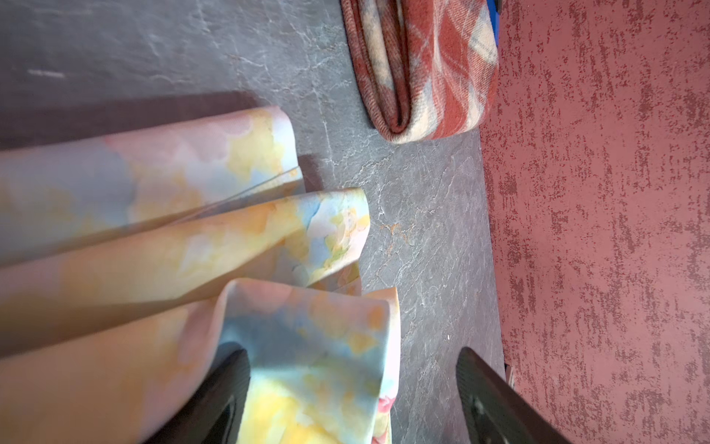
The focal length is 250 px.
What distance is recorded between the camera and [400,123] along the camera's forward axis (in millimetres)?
167

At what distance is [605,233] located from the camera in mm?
440

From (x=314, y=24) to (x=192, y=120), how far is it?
0.10 metres

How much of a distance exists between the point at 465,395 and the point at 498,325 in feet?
1.62

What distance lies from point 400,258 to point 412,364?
8.7 cm

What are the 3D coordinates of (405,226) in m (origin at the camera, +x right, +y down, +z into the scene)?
(0.045, 0.004, 0.221)

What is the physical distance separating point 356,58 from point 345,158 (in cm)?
6.6

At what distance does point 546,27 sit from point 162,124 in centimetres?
59.1

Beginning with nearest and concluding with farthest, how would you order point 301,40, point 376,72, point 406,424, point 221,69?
point 221,69
point 301,40
point 376,72
point 406,424

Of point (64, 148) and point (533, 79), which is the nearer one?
point (64, 148)

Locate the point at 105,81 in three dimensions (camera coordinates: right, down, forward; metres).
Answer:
(-0.076, -0.040, 0.075)

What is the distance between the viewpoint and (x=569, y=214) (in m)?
0.46

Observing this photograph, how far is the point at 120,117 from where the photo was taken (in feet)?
0.25

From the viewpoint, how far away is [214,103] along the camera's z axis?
0.10 m

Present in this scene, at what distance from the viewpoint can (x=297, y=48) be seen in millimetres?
135

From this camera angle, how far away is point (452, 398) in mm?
289

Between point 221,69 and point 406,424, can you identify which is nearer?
point 221,69

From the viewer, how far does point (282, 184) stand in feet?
0.36

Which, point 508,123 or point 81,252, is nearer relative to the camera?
point 81,252

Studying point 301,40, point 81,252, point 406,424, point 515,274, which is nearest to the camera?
point 81,252

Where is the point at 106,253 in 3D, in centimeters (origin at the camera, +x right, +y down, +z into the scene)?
(-6.4, 0.8, 6.4)

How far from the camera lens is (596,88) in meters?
0.41

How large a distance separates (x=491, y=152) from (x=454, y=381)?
1.360 ft
